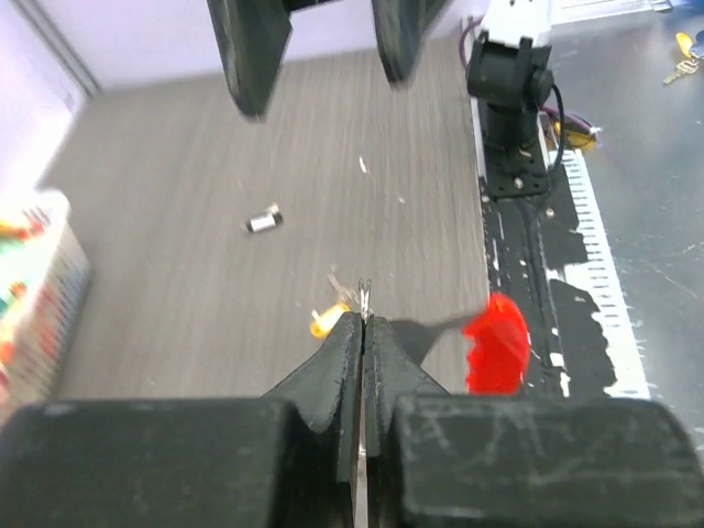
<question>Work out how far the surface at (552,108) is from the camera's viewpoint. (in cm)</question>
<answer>62.3 cm or so.</answer>
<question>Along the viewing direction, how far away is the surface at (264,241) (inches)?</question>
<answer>Approximately 24.2 in.</answer>
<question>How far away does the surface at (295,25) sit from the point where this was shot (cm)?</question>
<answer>Looks like 81.4 cm.</answer>
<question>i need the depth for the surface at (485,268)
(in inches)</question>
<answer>Around 20.4 in.</answer>
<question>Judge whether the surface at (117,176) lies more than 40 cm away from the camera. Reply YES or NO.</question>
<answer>YES</answer>
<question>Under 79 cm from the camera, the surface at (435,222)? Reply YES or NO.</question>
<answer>YES</answer>
